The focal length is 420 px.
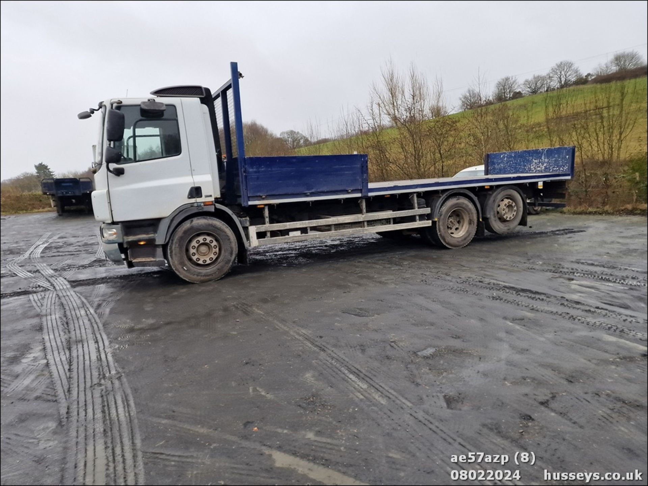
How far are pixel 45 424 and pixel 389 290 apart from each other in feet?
13.7

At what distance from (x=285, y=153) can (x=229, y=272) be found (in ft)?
12.2

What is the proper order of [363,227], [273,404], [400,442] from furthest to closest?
1. [363,227]
2. [273,404]
3. [400,442]

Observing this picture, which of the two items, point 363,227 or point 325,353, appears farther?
point 363,227

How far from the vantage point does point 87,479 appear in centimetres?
230

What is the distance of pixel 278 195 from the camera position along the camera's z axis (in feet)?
23.6

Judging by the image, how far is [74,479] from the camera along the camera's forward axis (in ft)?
7.57

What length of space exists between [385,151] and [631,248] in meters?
10.1

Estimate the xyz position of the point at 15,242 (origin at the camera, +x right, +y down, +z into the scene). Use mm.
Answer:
(-4505, -10, 6098)

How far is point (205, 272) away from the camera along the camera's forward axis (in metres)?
6.90

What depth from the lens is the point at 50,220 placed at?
1950 centimetres

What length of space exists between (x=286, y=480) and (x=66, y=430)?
63.4 inches

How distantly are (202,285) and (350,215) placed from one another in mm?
3011

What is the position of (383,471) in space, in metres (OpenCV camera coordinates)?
(0.33, 1.27, 2.31)

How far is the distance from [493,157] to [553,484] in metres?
10.8

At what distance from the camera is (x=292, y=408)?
2982mm

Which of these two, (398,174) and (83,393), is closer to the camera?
(83,393)

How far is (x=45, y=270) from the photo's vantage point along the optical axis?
8852mm

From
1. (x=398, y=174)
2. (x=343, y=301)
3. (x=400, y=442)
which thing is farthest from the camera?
(x=398, y=174)

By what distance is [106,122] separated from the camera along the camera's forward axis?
6105mm

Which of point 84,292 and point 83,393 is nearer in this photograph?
point 83,393

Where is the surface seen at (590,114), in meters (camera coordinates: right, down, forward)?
(8.56, -4.14, 13.42)

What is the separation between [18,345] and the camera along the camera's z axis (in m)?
2.97
